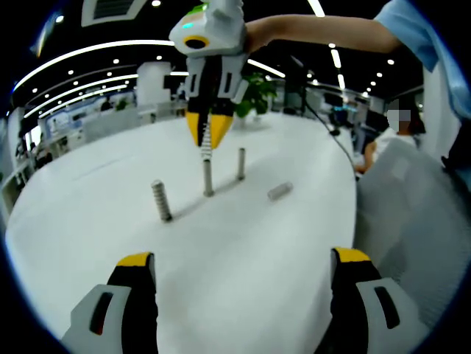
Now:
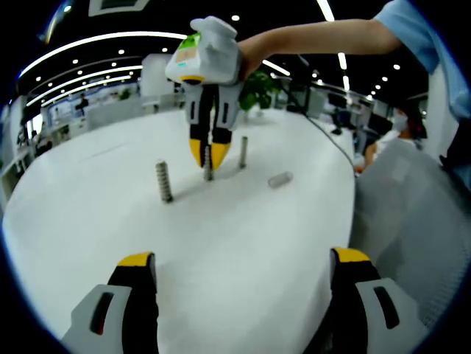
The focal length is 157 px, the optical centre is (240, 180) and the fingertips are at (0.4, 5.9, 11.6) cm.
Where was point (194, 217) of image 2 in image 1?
[194, 235]
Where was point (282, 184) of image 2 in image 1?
[282, 195]
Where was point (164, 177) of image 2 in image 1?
[161, 197]
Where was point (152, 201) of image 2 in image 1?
[151, 220]
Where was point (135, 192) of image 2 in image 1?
[133, 211]
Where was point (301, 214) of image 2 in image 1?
[302, 226]
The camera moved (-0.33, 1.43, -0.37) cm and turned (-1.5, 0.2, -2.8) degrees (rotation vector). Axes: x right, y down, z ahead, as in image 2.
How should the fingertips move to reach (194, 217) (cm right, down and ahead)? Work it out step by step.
Match in image 1: (194, 235)
Lens distortion: too large to triangulate
Estimated depth ≈ 17.6 cm
Right of the camera ≈ -5.4 cm
Down from the camera ≈ 4.3 cm
Offset = (right, down, depth) - fingertips = (-5.4, 4.3, 17.6) - (0.4, 5.9, 11.6) = (-5.8, -1.6, 6.0) cm
Between the fingers? no
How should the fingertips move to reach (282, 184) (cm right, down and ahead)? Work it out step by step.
Match in image 1: (282, 195)
Lens distortion: small
Corrected for the turn = (282, 195) rotated by (1.5, -0.2, 2.8) degrees = (281, 193)
Disparity in y = 193 - 184 = 9 px, too small to triangulate
Estimated depth ≈ 25.8 cm
Right of the camera ≈ 7.2 cm
Down from the camera ≈ 0.6 cm
Offset = (right, down, depth) - fingertips = (7.2, 0.6, 25.8) - (0.4, 5.9, 11.6) = (6.8, -5.3, 14.2) cm
Between the fingers? no
